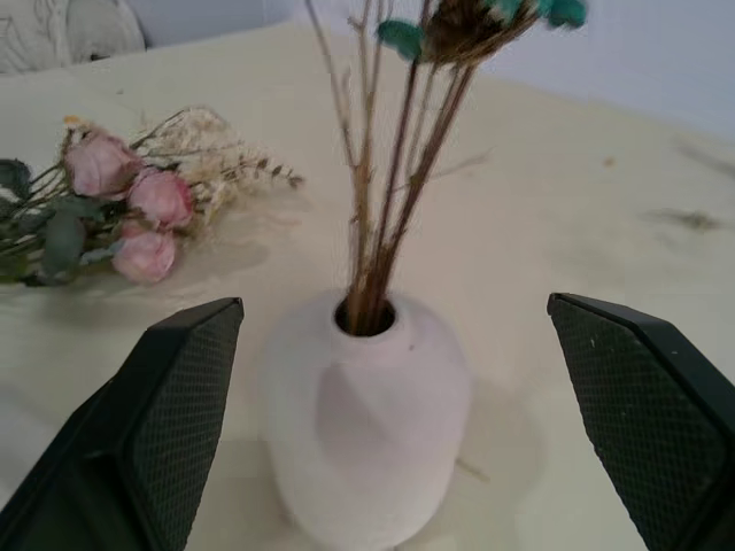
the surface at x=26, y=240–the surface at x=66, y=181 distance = 4.2 centimeters
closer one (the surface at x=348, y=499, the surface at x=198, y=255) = the surface at x=348, y=499
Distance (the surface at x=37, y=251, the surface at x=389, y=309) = 23.8 centimeters
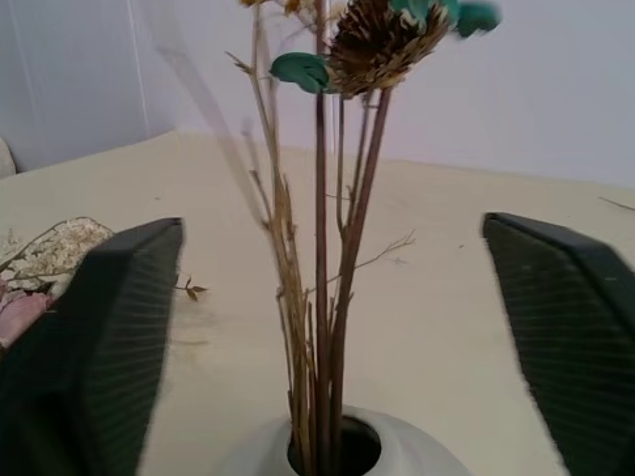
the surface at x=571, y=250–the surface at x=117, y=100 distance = 87.6 centimeters
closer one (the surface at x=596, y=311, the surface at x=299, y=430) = the surface at x=596, y=311
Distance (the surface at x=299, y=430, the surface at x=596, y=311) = 7.9 centimeters
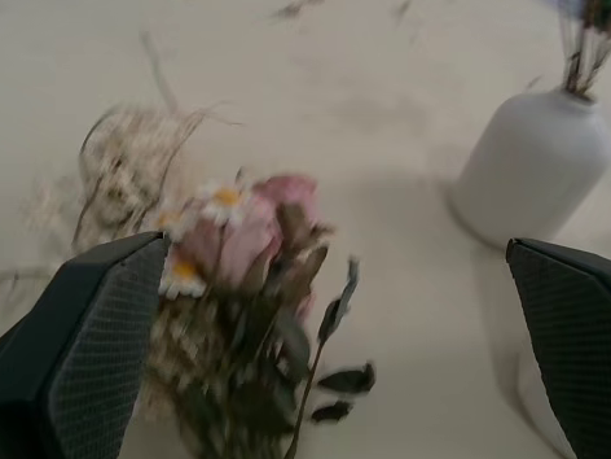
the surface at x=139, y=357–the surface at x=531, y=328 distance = 7.2 centimeters
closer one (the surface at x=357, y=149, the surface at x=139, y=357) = the surface at x=139, y=357
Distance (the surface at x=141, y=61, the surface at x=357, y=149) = 18.2 centimeters
